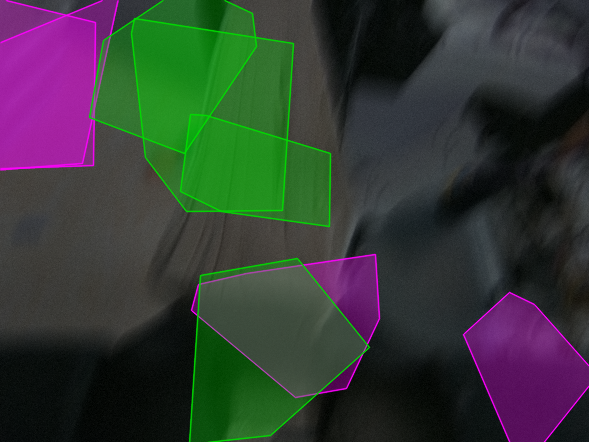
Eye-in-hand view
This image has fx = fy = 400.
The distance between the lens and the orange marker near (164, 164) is 0.61m.
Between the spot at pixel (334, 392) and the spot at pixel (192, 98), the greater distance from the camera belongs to the spot at pixel (192, 98).
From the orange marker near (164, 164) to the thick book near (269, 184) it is 0.57m.
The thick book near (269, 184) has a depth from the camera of 0.09m.
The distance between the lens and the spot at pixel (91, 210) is 0.53m.
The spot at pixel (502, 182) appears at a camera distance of 0.86m.
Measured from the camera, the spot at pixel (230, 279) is 0.08m away.
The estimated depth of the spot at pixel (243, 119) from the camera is 0.09m.
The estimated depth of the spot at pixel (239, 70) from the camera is 0.10m.
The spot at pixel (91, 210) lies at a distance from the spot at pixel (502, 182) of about 0.79m.
